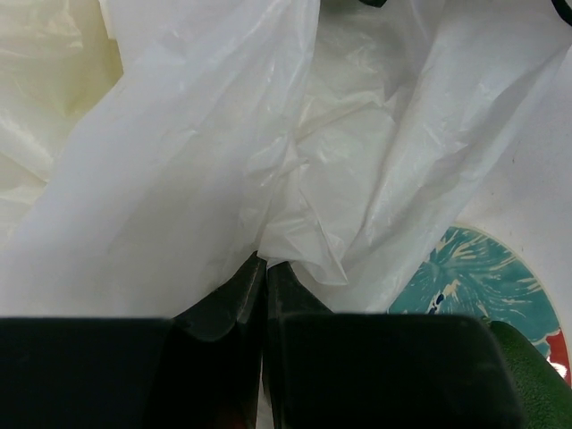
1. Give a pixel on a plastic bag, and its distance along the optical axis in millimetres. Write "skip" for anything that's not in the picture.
(206,152), 186 mm
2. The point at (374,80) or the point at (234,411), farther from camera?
The point at (374,80).
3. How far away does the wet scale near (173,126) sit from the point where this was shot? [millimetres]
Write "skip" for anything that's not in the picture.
skip
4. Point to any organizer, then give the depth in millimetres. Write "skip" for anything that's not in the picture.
skip
